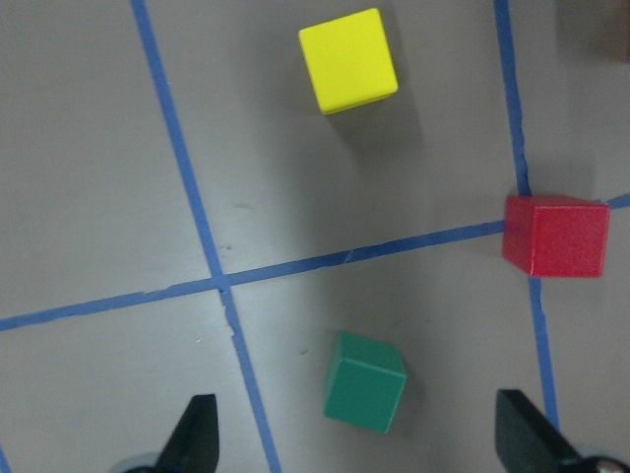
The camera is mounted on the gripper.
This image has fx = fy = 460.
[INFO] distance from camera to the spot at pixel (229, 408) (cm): 39.9
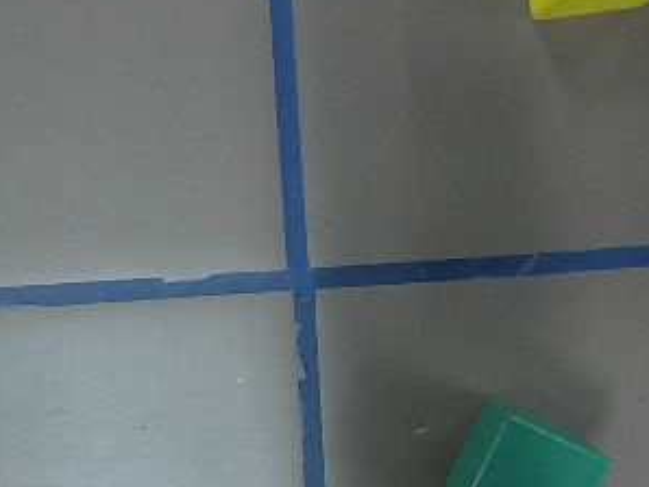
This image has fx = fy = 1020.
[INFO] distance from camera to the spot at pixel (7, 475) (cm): 46.9
